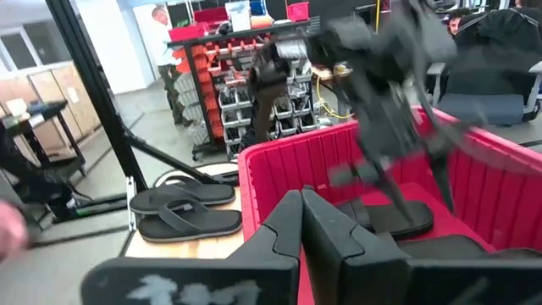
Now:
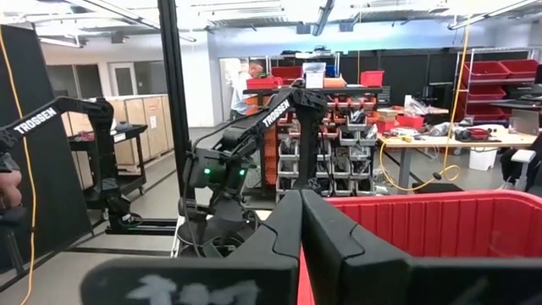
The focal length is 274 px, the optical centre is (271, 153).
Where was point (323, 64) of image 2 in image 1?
[247, 2]
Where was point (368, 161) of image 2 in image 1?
[307, 96]
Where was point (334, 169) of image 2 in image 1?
[277, 111]
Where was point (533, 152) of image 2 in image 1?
[443, 64]
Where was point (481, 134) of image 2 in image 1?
hidden
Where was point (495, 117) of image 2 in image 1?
hidden
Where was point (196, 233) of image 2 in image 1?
[149, 202]
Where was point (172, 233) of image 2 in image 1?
[125, 207]
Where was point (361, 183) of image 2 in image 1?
[304, 119]
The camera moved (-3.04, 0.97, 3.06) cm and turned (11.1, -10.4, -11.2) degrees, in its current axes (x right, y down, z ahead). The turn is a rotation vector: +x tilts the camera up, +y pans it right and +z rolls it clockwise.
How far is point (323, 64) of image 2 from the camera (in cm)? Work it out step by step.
In image 1: (247, 2)
Lens distortion: small
Without the rotation = (247, 2) rotated by (-11.1, 10.4, 11.2) degrees = (319, 67)
Disparity in x = 319 − 323 = -4 px, too small to triangulate
Depth by eye ≈ 219.3 cm
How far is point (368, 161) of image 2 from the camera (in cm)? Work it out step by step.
In image 1: (307, 96)
Lens distortion: small
Without the rotation = (307, 96) rotated by (-11.1, 10.4, 11.2) degrees = (364, 162)
Disparity in x = 364 − 368 = -4 px, too small to triangulate
Depth by eye ≈ 232.9 cm
